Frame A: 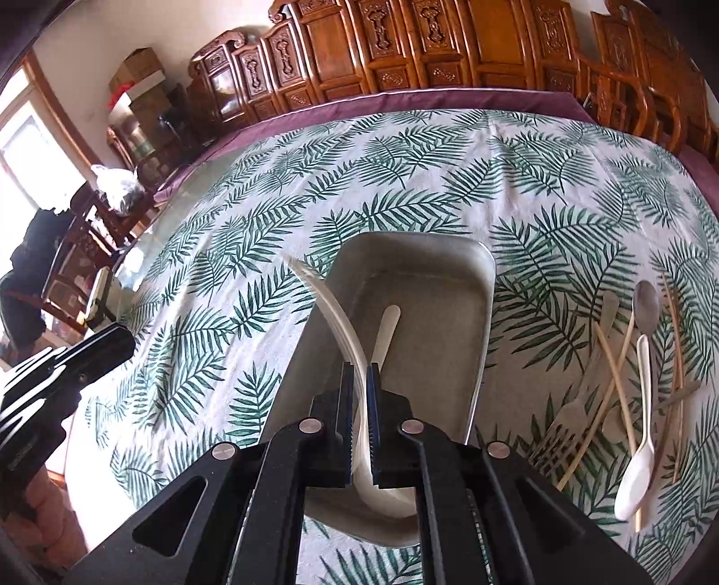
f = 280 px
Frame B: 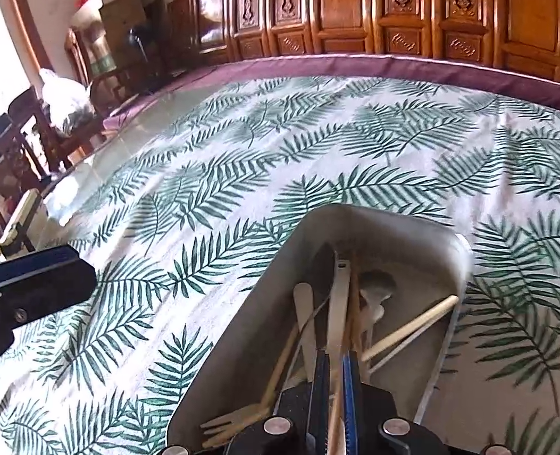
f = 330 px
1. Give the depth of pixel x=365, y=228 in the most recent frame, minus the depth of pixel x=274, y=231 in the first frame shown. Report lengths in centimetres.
-11.1 cm
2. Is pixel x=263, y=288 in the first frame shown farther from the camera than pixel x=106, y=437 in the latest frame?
yep
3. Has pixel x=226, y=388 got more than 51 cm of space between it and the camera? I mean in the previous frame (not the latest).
nope
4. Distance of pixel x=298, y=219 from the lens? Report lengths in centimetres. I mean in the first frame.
about 35.6 cm
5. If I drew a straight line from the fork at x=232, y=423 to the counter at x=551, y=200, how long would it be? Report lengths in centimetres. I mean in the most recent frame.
about 36.2 cm
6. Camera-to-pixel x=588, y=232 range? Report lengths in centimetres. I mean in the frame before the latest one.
about 21.6 cm
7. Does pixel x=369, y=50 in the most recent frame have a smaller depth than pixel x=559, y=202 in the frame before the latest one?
nope
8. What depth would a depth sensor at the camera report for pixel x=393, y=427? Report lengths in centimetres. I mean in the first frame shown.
about 8.2 cm
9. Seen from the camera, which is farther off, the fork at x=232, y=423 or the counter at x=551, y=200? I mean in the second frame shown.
the counter
